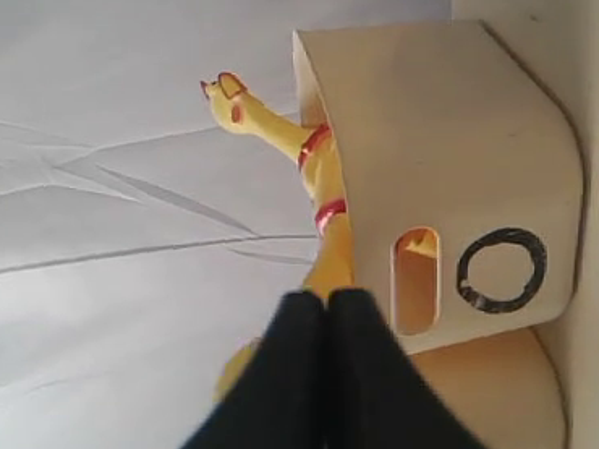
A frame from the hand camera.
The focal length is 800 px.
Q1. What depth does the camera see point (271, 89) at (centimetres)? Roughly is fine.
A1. It's 83 centimetres away.

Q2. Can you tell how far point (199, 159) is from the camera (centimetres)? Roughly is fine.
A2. About 86 centimetres from the camera.

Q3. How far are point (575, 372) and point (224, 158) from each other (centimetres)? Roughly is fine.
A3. About 45 centimetres, straight-line.

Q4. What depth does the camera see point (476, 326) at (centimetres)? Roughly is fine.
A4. It's roughly 51 centimetres from the lens.

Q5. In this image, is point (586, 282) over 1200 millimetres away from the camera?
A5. no

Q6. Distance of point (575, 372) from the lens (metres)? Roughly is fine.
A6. Point (575, 372) sits about 0.54 metres away.

